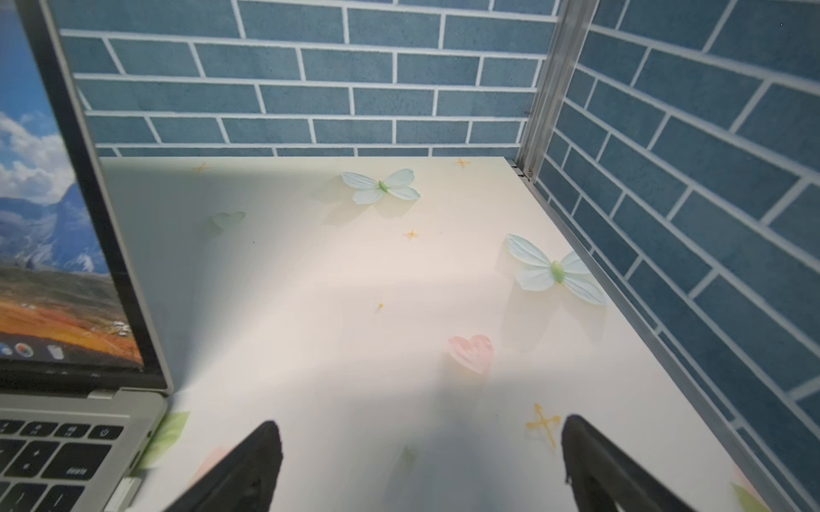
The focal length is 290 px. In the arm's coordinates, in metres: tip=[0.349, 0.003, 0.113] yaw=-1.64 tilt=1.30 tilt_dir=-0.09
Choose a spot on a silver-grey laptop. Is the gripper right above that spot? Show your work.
Silver-grey laptop: pixel (83, 372)
Going straight down, the gripper lands at: (404, 504)
Error right in the picture ≈ -0.208 m
Error up in the picture ≈ 0.056 m
Picture right, in the arm's axes = (cos(yaw), sin(yaw)) = (cos(-1.64), sin(-1.64)) = (-0.069, -0.998)
Picture up, in the arm's axes = (-sin(yaw), cos(yaw)) = (0.998, -0.069)
Move = error right · picture right + error up · picture up = -0.208 · (-0.069, -0.998) + 0.056 · (0.998, -0.069) = (0.070, 0.204) m
Goal = tip + move = (0.349, 0.003) + (0.070, 0.204) = (0.419, 0.207) m
Length of the move = √(0.070² + 0.204²) = 0.216 m
Lined up (within 0.02 m)? 0.216 ≥ 0.02, so no
